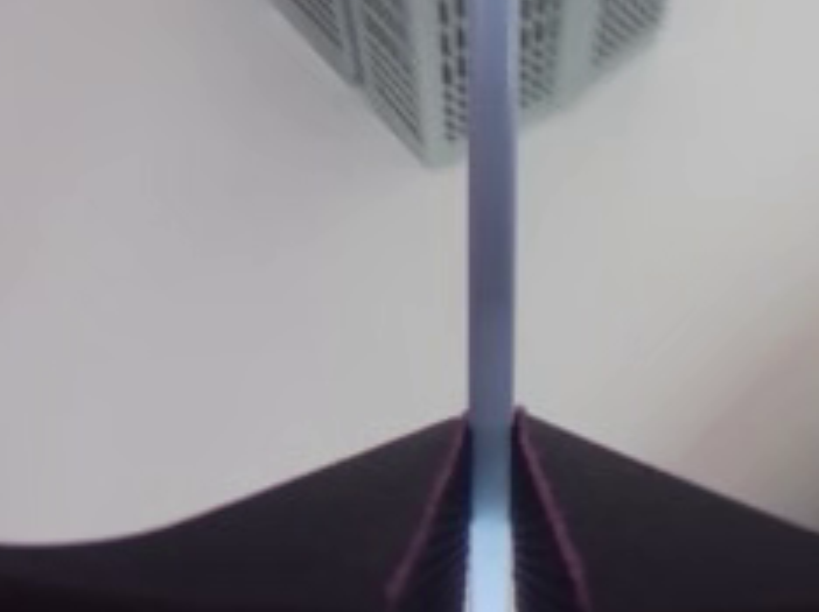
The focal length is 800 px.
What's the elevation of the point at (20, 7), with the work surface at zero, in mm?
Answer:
0 mm
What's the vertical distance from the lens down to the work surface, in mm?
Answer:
268 mm
